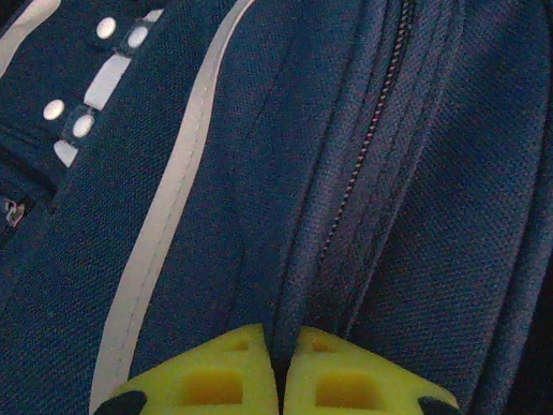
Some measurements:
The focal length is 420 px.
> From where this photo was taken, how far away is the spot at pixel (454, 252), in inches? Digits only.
3.4
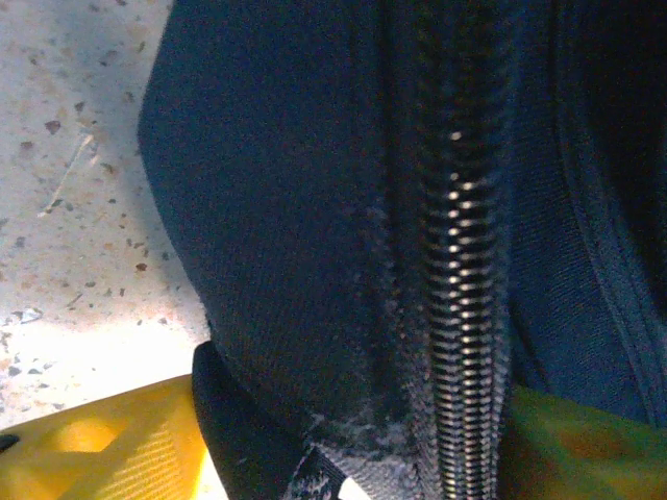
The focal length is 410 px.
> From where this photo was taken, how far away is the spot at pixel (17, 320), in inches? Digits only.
3.9
